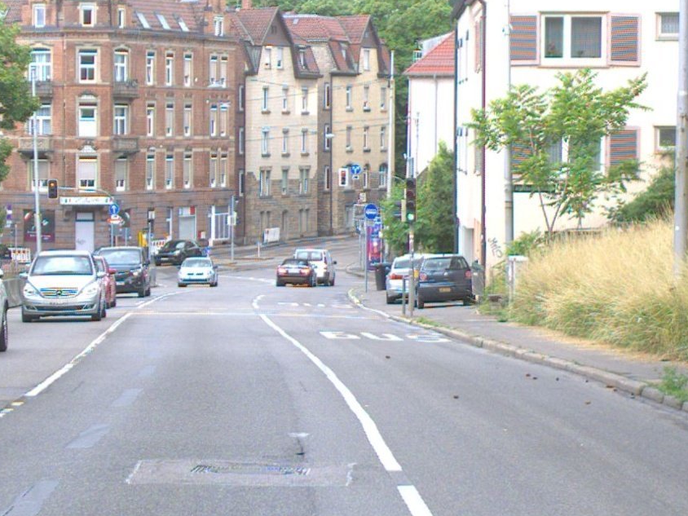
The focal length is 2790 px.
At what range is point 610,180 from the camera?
65.7 meters

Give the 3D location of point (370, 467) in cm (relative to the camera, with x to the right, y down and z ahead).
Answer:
(18, 142, 1904)

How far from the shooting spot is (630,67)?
73.2 metres

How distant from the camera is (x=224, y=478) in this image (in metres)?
18.1

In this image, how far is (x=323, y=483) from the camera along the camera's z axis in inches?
703

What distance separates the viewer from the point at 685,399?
29.0 metres

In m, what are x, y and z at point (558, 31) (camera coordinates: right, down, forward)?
(5.61, -5.87, 73.16)

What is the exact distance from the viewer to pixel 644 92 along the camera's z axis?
66.2m

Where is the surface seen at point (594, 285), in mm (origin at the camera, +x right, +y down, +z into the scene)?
(4241, 469, 47344)

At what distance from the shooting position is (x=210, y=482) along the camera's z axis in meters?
17.8

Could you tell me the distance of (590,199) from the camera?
6742cm

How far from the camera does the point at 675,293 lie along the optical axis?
1460 inches
